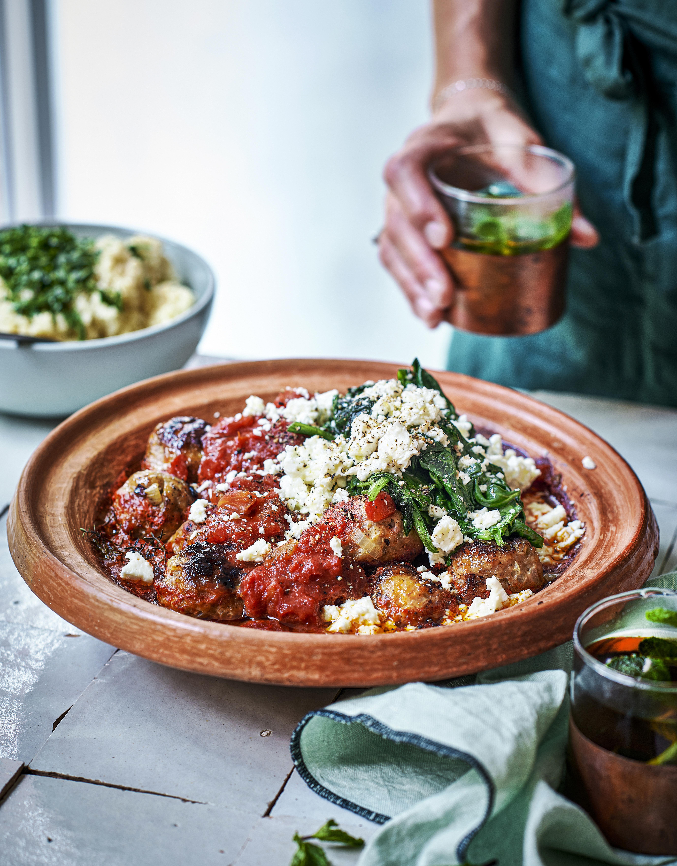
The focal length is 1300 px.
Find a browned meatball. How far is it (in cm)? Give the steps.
Pixel: (497, 565)
Edge pixels: (451, 565), (542, 566)
Span in the image = sqrt((542 - 451)^2 + (566 - 565)^2) = 91 px
Physical span: about 3.8 cm
Distance from the camera = focal length * physical span / span in the image = 1300 * 3.8 / 91 = 54.3 cm
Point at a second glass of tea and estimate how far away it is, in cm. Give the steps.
Pixel: (506, 235)
Edge pixels: (503, 145), (512, 335)
Span in the image = sqrt((512 - 503)^2 + (335 - 145)^2) = 190 px
Physical span: about 10.6 cm
Distance from the camera = focal length * physical span / span in the image = 1300 * 10.6 / 190 = 72.5 cm
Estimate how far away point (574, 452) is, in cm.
64.0
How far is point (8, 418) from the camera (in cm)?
77.6
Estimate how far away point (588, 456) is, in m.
0.631
